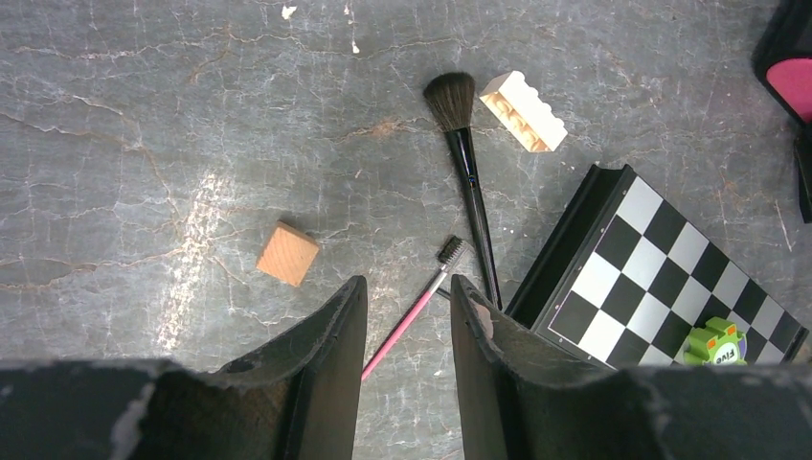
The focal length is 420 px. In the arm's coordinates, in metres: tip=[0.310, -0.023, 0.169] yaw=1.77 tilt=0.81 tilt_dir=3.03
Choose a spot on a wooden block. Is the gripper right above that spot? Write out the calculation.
Wooden block: pixel (291, 248)
Where the gripper would land: (341, 233)
Offset right in the image: about -0.036 m
Offset up in the image: about -0.005 m
Image right, in the arm's axes = (cos(yaw), sin(yaw)) = (cos(1.77), sin(1.77)) = (-0.198, 0.980)
Image up, in the arm's axes = (-sin(yaw), cos(yaw)) = (-0.980, -0.198)
Move = offset right * image right + offset up * image up = -0.036 * (-0.198, 0.980) + (-0.005) * (-0.980, -0.198) = (0.012, -0.034) m
Goal = tip + move = (0.310, -0.023) + (0.012, -0.034) = (0.322, -0.057) m
Length of the move = sqrt(0.012^2 + (-0.034)^2) = 0.036 m
Lined up (within 0.02 m)? 0.036 >= 0.02, so no
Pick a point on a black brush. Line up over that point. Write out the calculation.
Black brush: pixel (449, 91)
Where the gripper would land: (341, 233)
Offset right in the image: about 0.075 m
Offset up in the image: about 0.099 m
Image right, in the arm's axes = (cos(yaw), sin(yaw)) = (cos(1.77), sin(1.77)) = (-0.198, 0.980)
Image up, in the arm's axes = (-sin(yaw), cos(yaw)) = (-0.980, -0.198)
Move = offset right * image right + offset up * image up = 0.075 * (-0.198, 0.980) + 0.099 * (-0.980, -0.198) = (-0.112, 0.054) m
Goal = tip + move = (0.310, -0.023) + (-0.112, 0.054) = (0.198, 0.031) m
Length of the move = sqrt((-0.112)^2 + 0.054^2) = 0.124 m
Lined up to begin with (within 0.02 m)? 0.124 >= 0.02, so no
